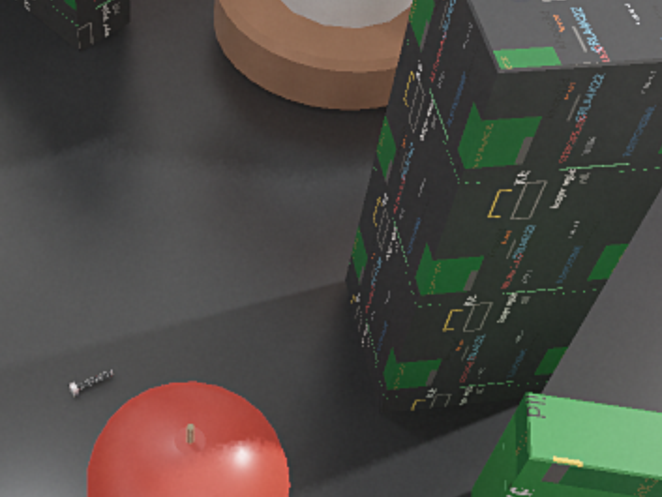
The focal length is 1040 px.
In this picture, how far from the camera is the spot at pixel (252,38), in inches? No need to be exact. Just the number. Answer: 21
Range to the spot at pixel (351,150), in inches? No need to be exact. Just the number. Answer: 21
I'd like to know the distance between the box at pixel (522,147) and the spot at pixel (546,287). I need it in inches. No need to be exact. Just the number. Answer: 3
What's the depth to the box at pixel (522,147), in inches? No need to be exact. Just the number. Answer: 13
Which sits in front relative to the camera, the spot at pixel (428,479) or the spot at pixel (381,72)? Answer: spot at pixel (428,479)
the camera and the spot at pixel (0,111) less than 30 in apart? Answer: yes
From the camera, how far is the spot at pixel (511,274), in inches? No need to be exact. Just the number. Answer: 15
